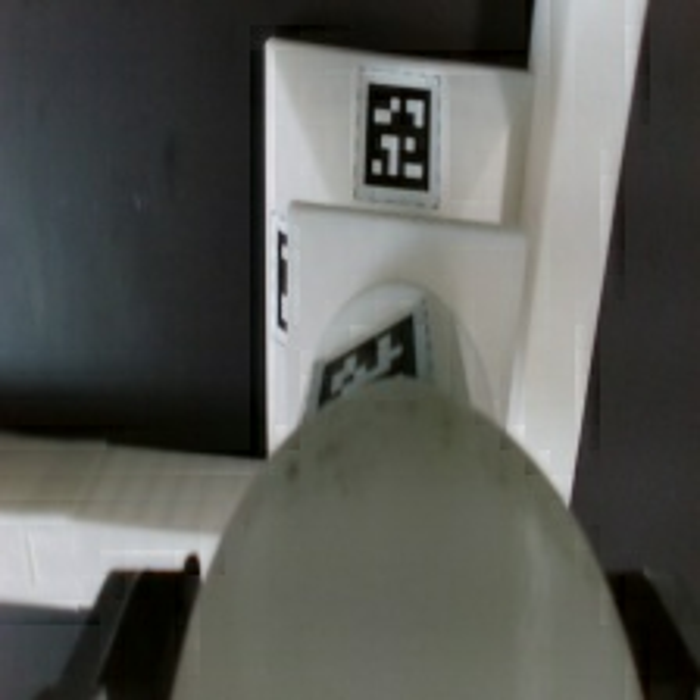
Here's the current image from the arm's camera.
In camera coordinates, the spot at pixel (x=498, y=332) has a depth of 119 mm.
Looking through the camera, the spot at pixel (x=492, y=317) is about 118 mm away.
From the camera, the spot at pixel (x=642, y=326) is more distant than the spot at pixel (x=429, y=151) by 32 mm.
Looking through the camera, the spot at pixel (x=135, y=54) is about 166 mm away.
